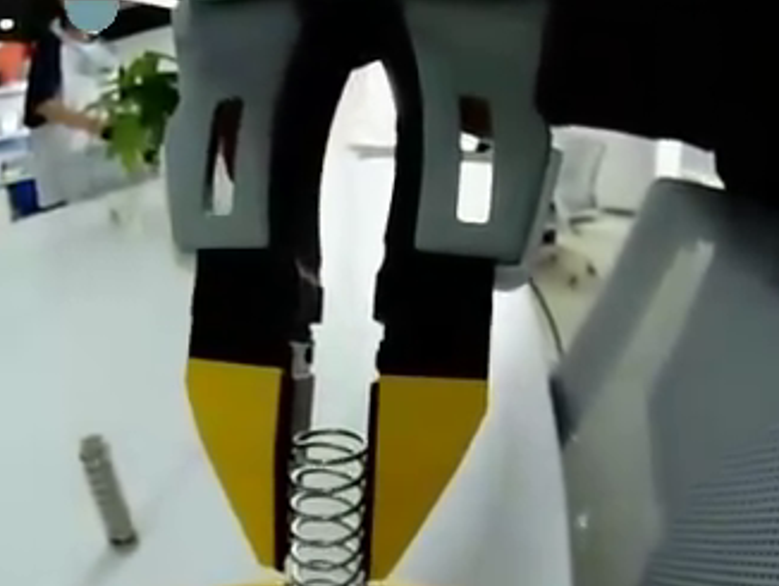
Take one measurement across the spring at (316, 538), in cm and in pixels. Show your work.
Physical size ≈ 1.5 cm
Edges: (290, 538), (364, 538)
Size in the image = 364 − 290 = 74 px
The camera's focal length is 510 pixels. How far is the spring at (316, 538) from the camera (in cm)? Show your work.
Depth = focal length × physical size / size in the image = 510 × 1.5 / 74 = 10.3 cm
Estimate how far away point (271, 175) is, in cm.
9.6
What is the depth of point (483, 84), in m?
0.089
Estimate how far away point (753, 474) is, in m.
0.141
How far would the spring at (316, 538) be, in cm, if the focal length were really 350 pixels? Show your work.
Depth = focal length × physical size / size in the image = 350 × 1.5 / 74 = 7.1 cm
